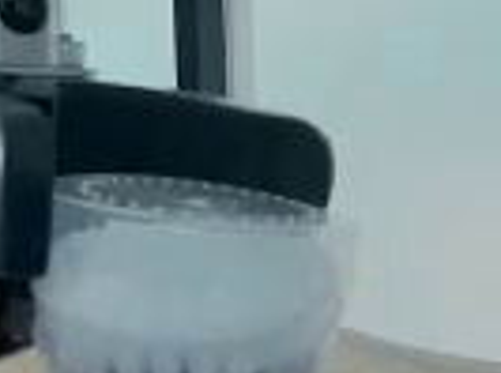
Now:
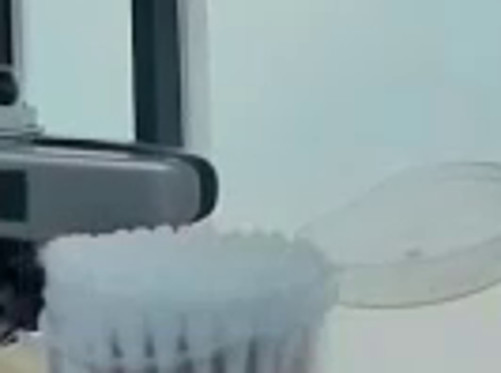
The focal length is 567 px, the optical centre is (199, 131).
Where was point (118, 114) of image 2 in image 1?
[159, 65]
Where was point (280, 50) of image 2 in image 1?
out of view
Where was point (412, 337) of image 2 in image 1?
[462, 297]
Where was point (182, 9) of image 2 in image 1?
out of view
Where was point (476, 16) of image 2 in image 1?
out of view
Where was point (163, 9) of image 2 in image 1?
out of view
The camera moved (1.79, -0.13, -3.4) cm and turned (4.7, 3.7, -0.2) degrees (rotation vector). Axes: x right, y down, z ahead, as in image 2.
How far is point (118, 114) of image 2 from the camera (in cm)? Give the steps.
Same point in image 1: (159, 65)
Lens distortion: small
Without the rotation = (159, 65) rotated by (-4.7, -3.7, 0.2) degrees = (122, 111)
Shift in x = 122 − 118 = 4 px, too small to triangulate
Depth by eye ≈ 162.6 cm
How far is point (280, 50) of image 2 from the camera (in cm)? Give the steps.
Same point in image 1: out of view, so can't triangulate
Depth by eye ≈ 124.5 cm
